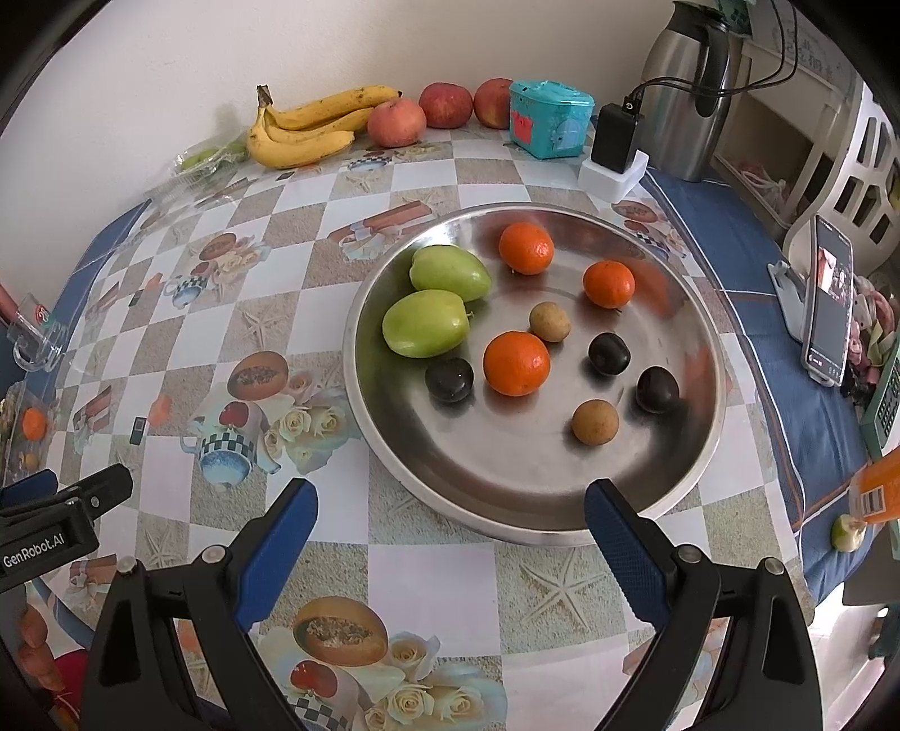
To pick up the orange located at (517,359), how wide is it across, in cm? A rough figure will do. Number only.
4
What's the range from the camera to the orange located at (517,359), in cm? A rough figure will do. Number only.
17
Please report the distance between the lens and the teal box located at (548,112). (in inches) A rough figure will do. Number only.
10
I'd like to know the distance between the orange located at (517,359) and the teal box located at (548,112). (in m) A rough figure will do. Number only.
0.29
